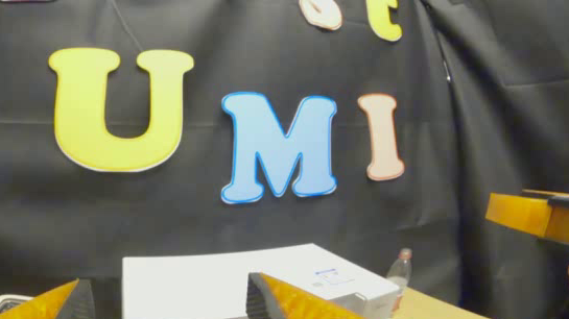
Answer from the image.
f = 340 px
Which has the larger distance to the camera, the spot at pixel (214, 13) or the spot at pixel (47, 164)? Use a full sentence.

As for the spot at pixel (214, 13) and the spot at pixel (47, 164), the farther away is the spot at pixel (214, 13).

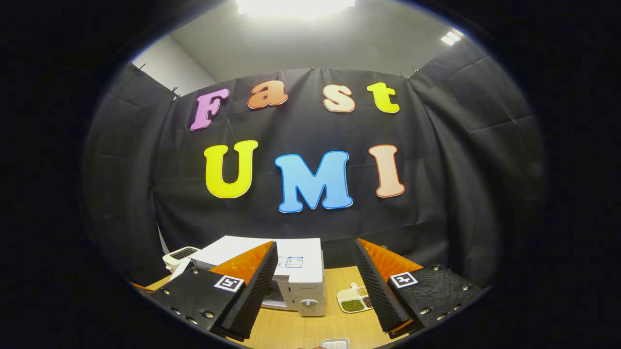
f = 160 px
Which has the larger distance to the camera, the spot at pixel (341, 277) or the spot at pixel (201, 184)? Use a full sentence.

As for the spot at pixel (341, 277) and the spot at pixel (201, 184), the farther away is the spot at pixel (201, 184).

